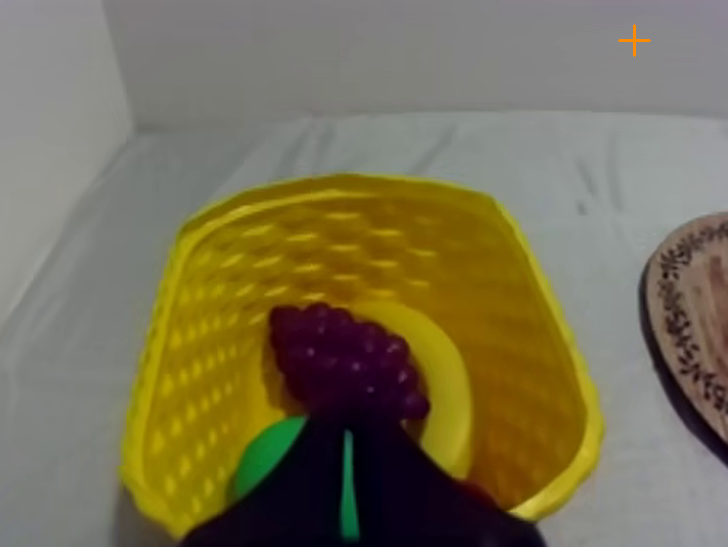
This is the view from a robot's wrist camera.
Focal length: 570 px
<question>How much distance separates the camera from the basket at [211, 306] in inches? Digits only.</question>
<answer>13.2</answer>
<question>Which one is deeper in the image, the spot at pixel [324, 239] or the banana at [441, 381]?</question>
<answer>spot at pixel [324, 239]</answer>
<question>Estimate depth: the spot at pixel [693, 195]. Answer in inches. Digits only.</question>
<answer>18.4</answer>
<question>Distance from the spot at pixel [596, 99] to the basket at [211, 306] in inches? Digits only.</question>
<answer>21.0</answer>
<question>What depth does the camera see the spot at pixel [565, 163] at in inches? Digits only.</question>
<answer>21.0</answer>
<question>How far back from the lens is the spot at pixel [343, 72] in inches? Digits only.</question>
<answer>25.8</answer>
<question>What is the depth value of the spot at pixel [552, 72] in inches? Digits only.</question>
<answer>24.4</answer>
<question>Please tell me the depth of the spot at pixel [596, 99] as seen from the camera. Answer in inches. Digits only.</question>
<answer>24.7</answer>
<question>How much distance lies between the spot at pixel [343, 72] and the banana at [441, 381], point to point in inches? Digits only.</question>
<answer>18.6</answer>
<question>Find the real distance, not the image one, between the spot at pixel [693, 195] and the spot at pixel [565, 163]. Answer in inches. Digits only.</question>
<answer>5.3</answer>
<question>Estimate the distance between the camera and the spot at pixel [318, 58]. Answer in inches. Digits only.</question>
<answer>25.6</answer>
